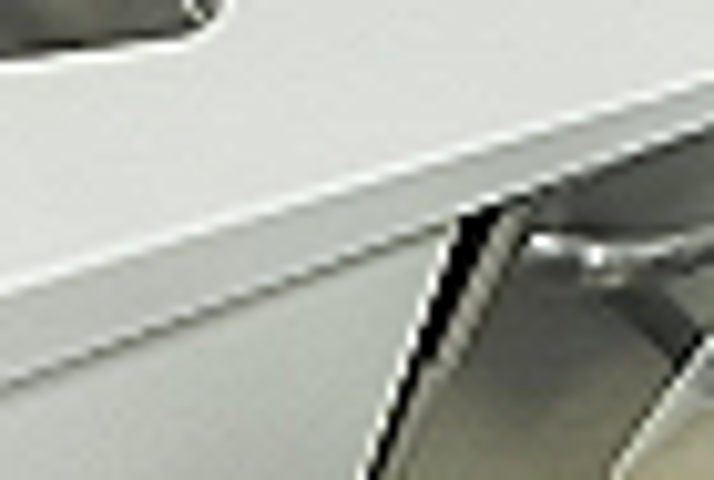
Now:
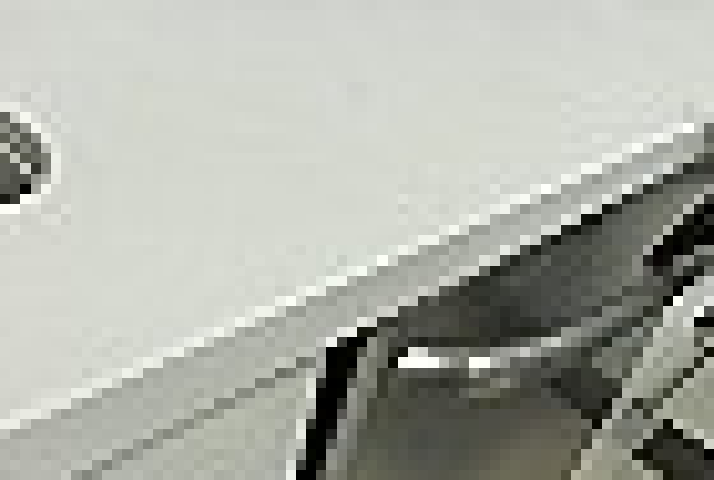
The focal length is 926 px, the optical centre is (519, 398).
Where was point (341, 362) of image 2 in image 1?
[474, 232]
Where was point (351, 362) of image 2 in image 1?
[485, 234]
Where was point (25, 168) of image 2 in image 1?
[195, 11]
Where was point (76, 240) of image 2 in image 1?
[244, 76]
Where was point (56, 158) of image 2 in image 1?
[228, 2]
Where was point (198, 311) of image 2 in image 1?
[357, 153]
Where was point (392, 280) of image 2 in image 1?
[535, 153]
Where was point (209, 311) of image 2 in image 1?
[366, 155]
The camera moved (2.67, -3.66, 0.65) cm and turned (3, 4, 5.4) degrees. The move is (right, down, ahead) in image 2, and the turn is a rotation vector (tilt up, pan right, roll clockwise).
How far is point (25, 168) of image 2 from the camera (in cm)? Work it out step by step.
In image 1: (195, 11)
Lens distortion: small
With the camera's turn undone = (195, 11) rotated by (-3, -4, -5.4) degrees = (94, 92)
Disparity in y = 92 - 168 = -76 px
Pixels from centre = 92 - 398 = -306 px
Depth = (focal length * move down - pixels from centre * move ahead) / disparity = (926 * (-3.66) - (-306) * 0.65) / (-76) = (-3389.16 - (-198.9)) / (-76) = -3190.26 / (-76) = 42.0 cm
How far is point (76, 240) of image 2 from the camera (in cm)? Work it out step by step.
In image 1: (244, 76)
Lens distortion: small
With the camera's turn undone = (244, 76) rotated by (-3, -4, -5.4) degrees = (150, 153)
Disparity in y = 153 - 240 = -87 px
Pixels from centre = 153 - 398 = -245 px
Depth = (focal length * move down - pixels from centre * move ahead) / disparity = (926 * (-3.66) - (-245) * 0.65) / (-87) = (-3389.16 - (-159.25)) / (-87) = -3229.91 / (-87) = 37.1 cm
